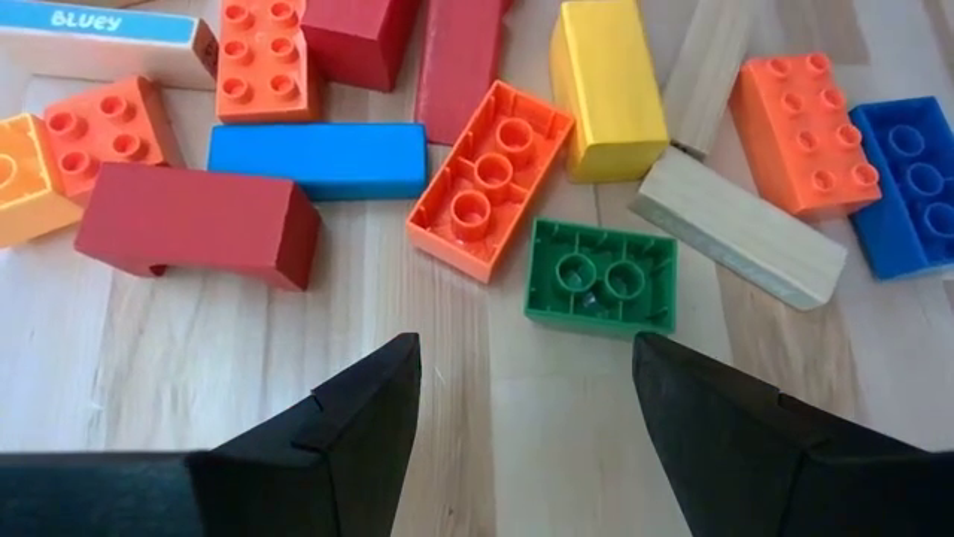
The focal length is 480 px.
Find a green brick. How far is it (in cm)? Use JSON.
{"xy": [601, 276], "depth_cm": 15.7}
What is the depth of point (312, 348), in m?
0.165
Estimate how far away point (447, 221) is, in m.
0.165
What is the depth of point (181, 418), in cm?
15.6
